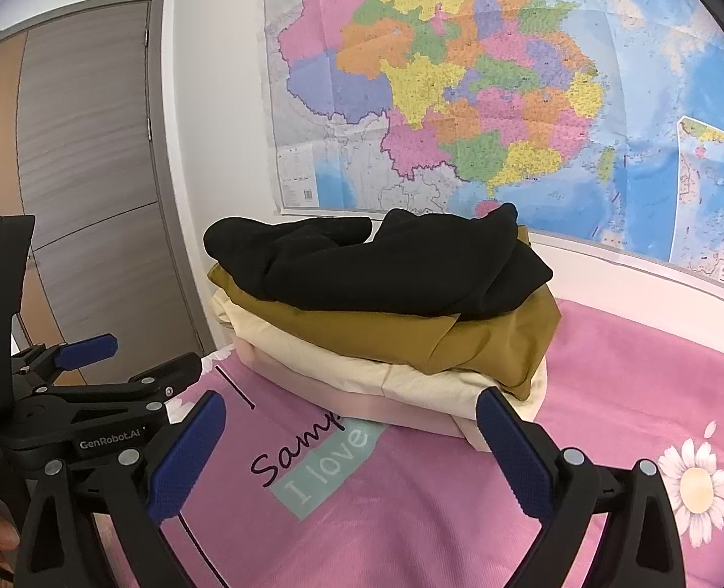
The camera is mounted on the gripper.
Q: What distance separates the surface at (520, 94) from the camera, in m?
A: I'd say 0.307 m.
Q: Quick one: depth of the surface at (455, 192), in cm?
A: Around 43.0 cm.
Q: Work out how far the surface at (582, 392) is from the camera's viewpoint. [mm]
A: 291 mm from the camera.
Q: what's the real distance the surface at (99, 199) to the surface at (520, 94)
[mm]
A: Straight line: 1307 mm.
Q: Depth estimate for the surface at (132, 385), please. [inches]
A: Roughly 4.2 in from the viewpoint.
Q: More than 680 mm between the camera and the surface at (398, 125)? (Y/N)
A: N
